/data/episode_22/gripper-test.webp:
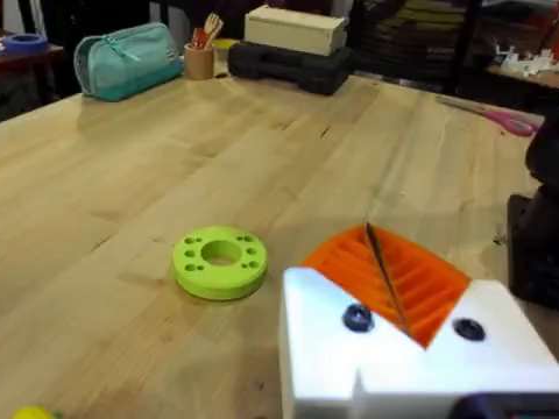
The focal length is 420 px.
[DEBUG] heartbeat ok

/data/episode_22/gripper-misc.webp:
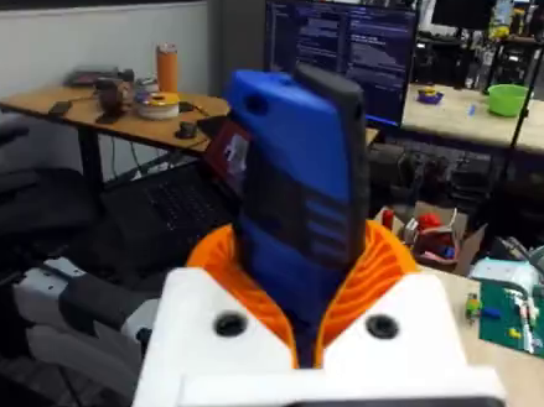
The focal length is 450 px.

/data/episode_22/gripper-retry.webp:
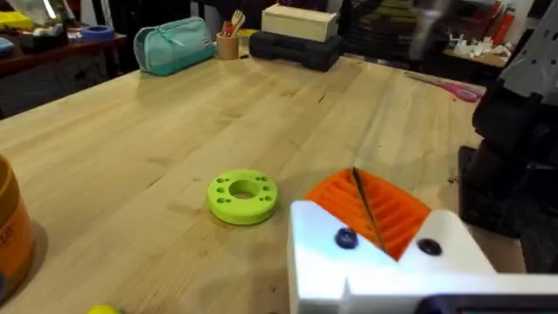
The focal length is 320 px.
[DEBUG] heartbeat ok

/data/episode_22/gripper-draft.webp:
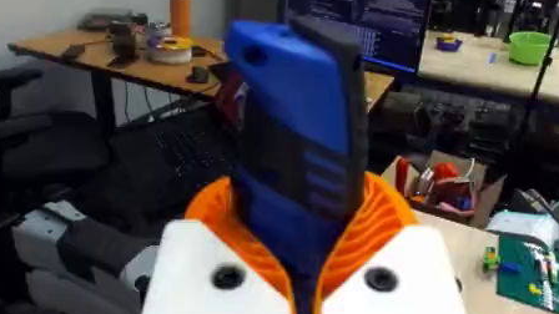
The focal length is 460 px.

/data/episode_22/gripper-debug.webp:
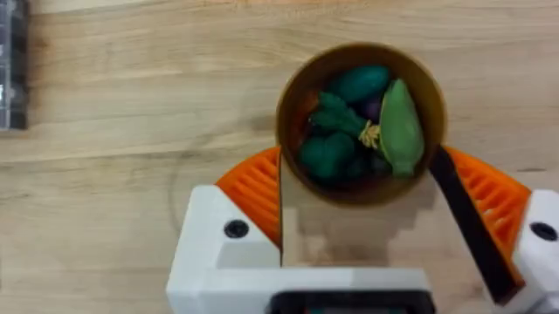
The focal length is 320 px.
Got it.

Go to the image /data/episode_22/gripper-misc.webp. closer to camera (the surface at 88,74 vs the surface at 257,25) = the surface at 88,74
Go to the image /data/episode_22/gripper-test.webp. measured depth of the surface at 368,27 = 177 cm
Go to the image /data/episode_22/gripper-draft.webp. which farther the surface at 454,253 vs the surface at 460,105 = the surface at 460,105
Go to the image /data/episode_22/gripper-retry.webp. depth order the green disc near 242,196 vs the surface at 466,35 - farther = the surface at 466,35
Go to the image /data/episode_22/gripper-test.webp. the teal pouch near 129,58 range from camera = 75 cm
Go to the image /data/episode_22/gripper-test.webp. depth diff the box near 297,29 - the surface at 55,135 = 26 cm
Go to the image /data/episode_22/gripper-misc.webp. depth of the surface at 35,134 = 242 cm
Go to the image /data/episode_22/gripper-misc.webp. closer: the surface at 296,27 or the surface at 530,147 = the surface at 296,27
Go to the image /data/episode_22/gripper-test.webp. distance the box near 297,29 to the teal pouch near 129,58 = 33 cm
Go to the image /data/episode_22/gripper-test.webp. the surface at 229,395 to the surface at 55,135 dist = 48 cm
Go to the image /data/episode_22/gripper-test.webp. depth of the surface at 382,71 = 184 cm
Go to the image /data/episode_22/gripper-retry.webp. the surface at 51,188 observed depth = 40 cm
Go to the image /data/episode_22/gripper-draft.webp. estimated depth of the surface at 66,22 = 238 cm
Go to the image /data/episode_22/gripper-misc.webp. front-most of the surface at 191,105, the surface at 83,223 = the surface at 83,223
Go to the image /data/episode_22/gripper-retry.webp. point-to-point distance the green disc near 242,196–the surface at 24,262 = 23 cm
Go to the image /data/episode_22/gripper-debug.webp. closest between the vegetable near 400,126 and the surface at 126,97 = the vegetable near 400,126
